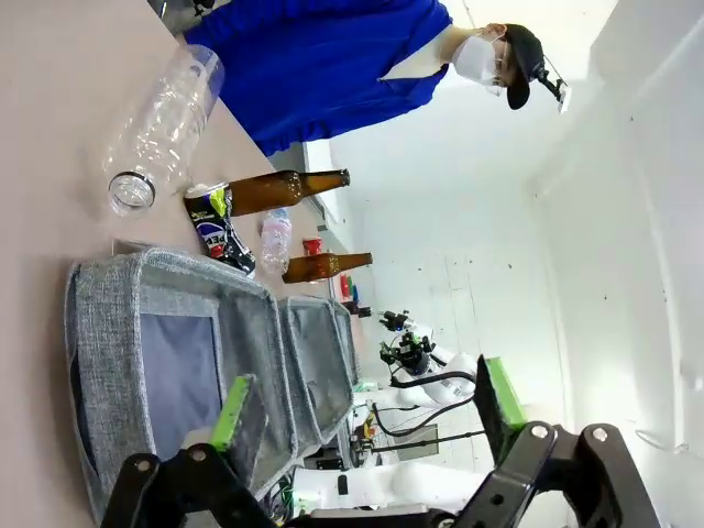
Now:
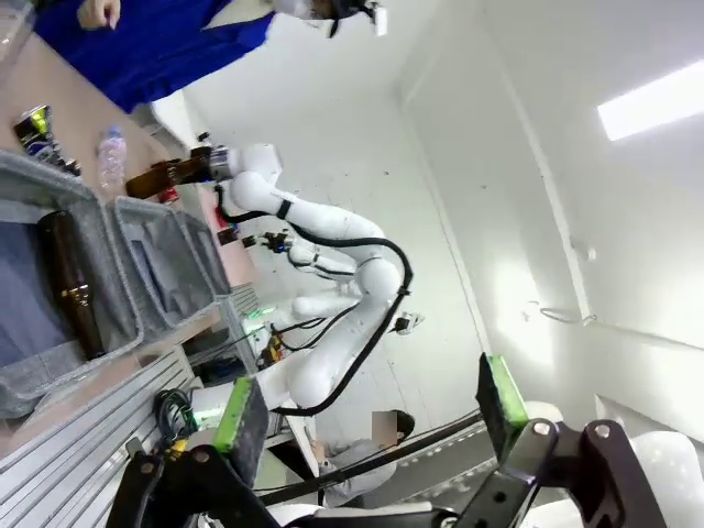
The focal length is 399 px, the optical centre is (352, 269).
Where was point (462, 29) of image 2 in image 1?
[606, 131]
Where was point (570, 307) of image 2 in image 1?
[665, 433]
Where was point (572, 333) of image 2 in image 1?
[661, 460]
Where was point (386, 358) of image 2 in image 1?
[472, 450]
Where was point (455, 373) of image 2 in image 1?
hidden
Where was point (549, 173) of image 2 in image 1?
[672, 295]
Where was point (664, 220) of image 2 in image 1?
out of view
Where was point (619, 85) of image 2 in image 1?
out of view
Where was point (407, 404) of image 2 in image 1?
hidden
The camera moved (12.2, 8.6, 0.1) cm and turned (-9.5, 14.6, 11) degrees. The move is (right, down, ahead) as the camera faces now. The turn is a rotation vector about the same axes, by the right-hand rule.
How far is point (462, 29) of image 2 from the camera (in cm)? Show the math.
Match in image 1: (606, 131)
Lens distortion: too large to triangulate
Depth ≈ 220.5 cm
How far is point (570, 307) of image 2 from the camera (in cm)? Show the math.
Match in image 1: (665, 433)
Lens distortion: too large to triangulate
Depth ≈ 230.8 cm
